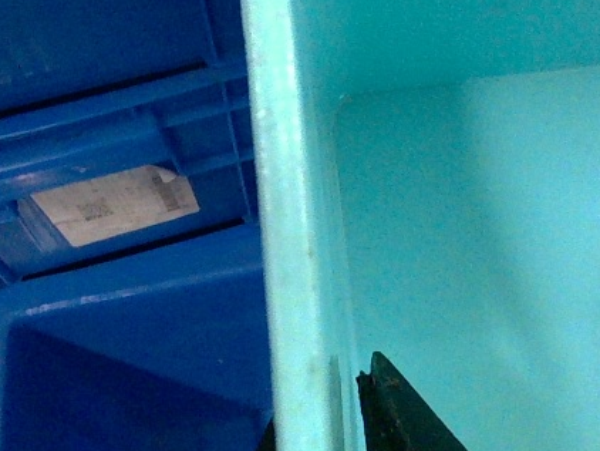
Question: The point at column 475, row 327 is how far from the camera? Roughly is fine.
Answer: Looks like 147 millimeters.

Question: How far away from the viewer does the point at column 386, row 441 sit? Roughly is fine.
Answer: 83 millimeters or so.

Question: depth from camera for the point at column 120, row 313
Roughly is fine.
Answer: The camera is 265 millimeters from the point at column 120, row 313.

Question: depth of the point at column 108, row 302
Roughly is fine.
Answer: Around 245 millimeters.

Question: From the camera's point of view, is the point at column 569, row 354 or the point at column 3, row 397 farther away?
Answer: Farther: the point at column 3, row 397

Question: The point at column 461, row 74 — depth? Roughly is fine.
Answer: It's about 153 millimeters away.

